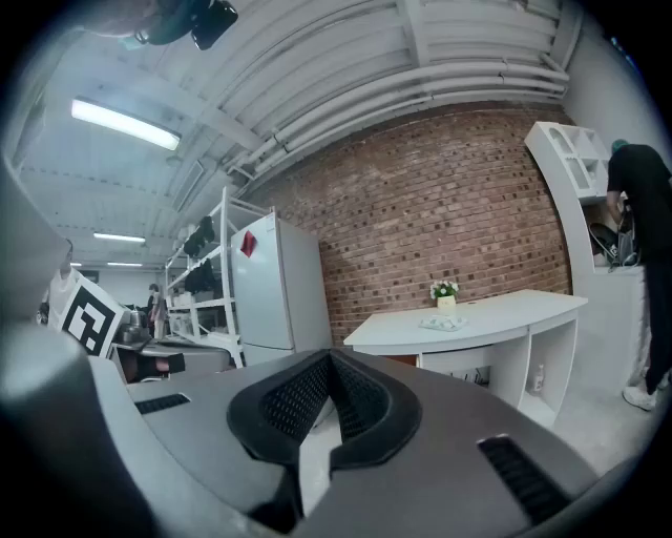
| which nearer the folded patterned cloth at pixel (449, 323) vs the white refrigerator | the folded patterned cloth |
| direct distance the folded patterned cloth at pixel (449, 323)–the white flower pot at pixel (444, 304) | 47 cm |
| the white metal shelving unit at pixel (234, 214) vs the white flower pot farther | the white metal shelving unit |
